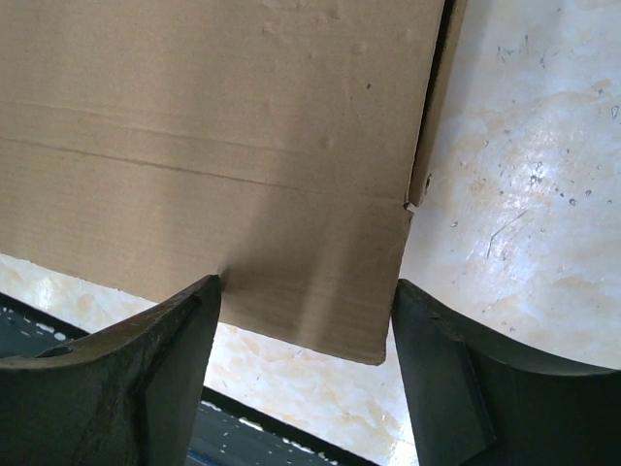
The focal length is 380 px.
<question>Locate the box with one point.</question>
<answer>(213, 146)</answer>
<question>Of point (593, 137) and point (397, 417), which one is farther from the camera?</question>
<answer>point (397, 417)</answer>
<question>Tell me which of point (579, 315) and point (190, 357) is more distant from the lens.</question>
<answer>point (579, 315)</answer>
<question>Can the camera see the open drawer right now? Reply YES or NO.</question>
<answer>NO</answer>
